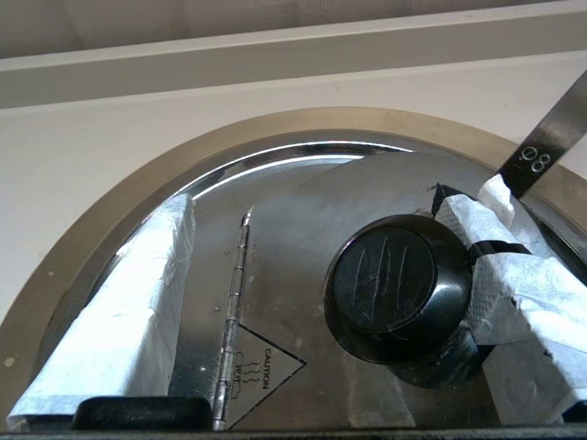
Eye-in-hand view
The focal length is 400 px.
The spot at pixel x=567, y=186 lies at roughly 186 mm from the camera.
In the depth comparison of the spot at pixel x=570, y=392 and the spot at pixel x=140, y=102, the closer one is the spot at pixel x=570, y=392.
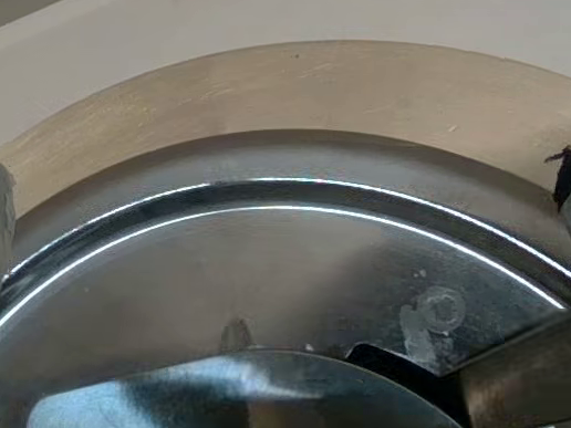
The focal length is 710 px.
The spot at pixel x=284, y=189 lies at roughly 169 mm from the camera.
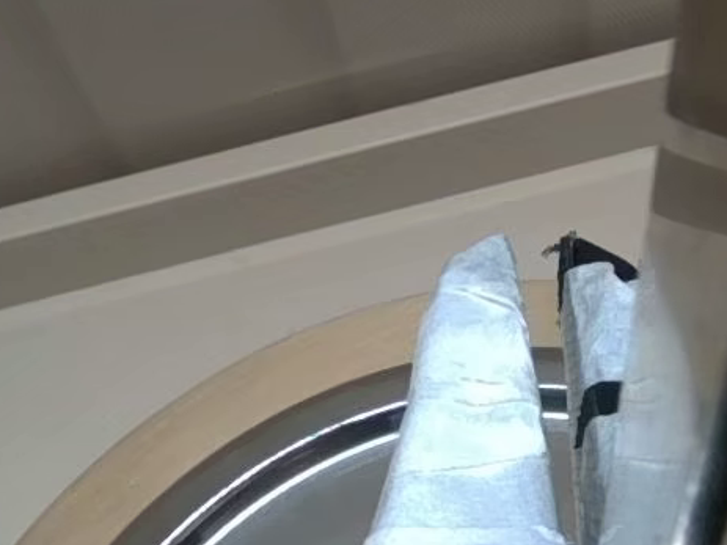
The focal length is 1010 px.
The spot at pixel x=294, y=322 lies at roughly 298 mm from the camera.
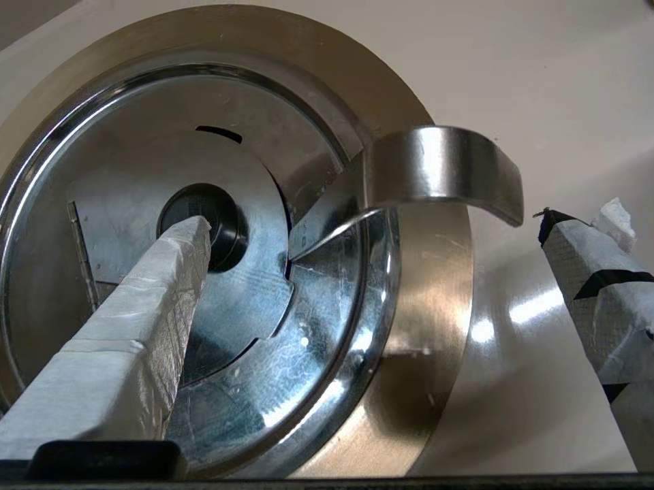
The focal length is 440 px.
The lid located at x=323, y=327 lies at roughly 200 mm from the camera.
